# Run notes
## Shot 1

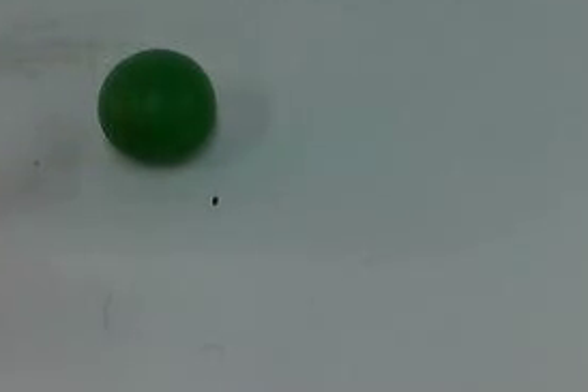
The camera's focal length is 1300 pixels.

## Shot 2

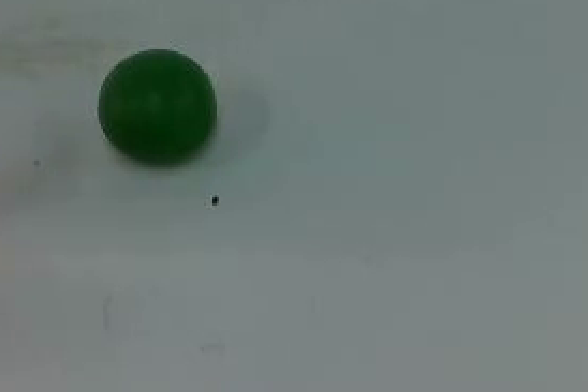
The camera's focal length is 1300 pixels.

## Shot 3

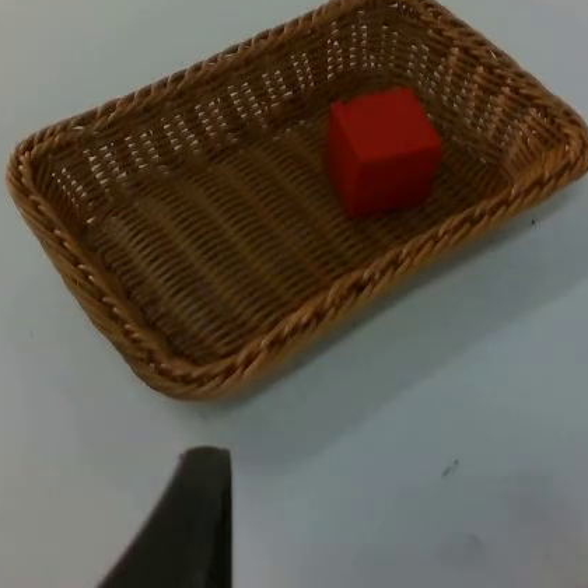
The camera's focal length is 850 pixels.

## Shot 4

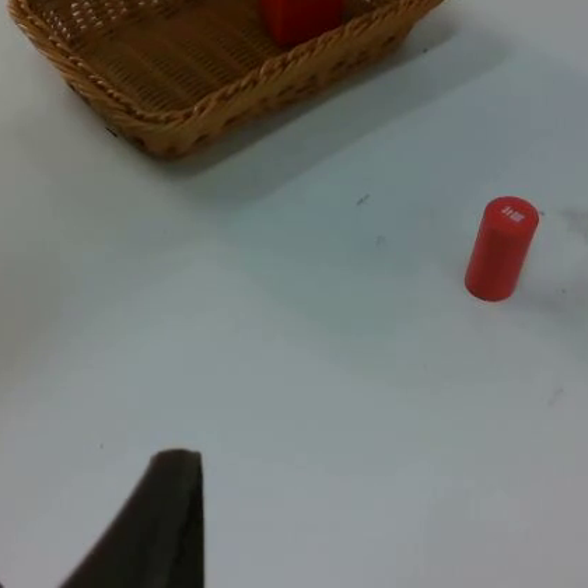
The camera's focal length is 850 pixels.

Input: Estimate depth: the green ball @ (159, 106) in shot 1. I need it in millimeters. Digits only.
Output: 473
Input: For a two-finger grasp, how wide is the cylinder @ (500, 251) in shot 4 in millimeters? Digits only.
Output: 28
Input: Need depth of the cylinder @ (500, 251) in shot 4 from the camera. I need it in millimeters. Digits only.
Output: 470
